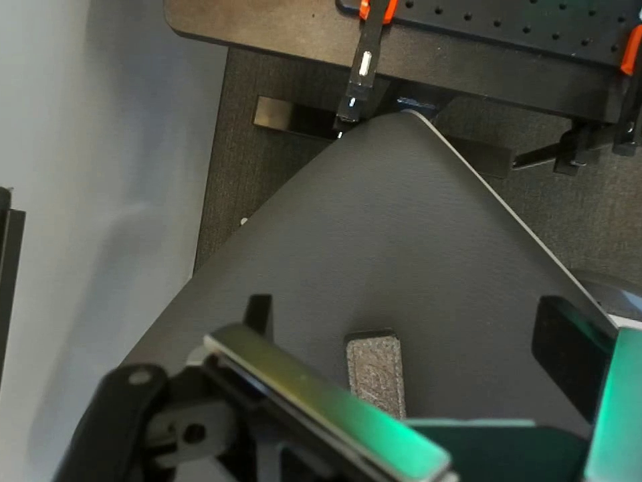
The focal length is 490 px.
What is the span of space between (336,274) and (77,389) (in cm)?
44.1

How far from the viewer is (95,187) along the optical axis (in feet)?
2.053

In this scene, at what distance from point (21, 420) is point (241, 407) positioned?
564 mm

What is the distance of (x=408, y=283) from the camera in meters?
0.470

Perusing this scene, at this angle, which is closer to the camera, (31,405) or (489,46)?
(489,46)

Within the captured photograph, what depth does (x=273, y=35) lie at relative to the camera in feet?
1.429

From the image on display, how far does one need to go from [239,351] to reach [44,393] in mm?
591

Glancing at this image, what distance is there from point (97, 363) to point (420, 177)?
563 mm

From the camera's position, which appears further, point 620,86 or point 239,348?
point 620,86

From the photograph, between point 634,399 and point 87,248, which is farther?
point 87,248

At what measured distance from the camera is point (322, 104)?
4.218 ft

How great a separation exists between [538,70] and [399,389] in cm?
31.3

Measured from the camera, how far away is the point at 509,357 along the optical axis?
0.467 meters

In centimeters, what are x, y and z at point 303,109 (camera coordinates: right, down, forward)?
(-4.4, -34.0, 126.8)

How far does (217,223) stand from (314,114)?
1.258 feet

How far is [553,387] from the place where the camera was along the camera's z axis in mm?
466

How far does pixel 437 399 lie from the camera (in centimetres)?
46.9

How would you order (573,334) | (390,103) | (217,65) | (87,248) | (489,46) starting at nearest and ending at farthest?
(573,334) < (489,46) < (390,103) < (87,248) < (217,65)

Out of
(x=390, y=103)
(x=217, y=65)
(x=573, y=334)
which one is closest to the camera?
(x=573, y=334)

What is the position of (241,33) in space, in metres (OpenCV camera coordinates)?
(-0.070, -0.184, 0.435)

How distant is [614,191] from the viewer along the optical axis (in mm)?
1249

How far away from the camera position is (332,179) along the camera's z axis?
1.590ft

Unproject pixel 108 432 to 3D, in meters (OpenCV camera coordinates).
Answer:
(-0.037, 0.033, 0.084)
